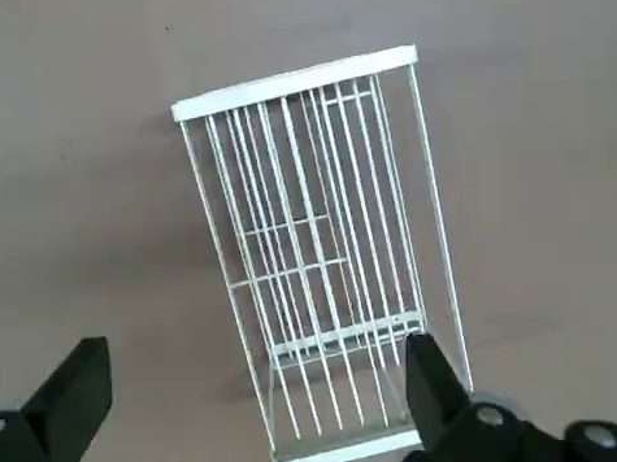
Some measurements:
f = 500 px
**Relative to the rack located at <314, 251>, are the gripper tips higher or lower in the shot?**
Lower

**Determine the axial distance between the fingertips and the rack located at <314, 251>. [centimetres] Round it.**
39 centimeters

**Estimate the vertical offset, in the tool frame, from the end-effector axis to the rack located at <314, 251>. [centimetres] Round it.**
Down 9 centimeters

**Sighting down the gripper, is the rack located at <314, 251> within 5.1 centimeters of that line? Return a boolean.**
False

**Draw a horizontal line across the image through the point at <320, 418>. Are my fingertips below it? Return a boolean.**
False

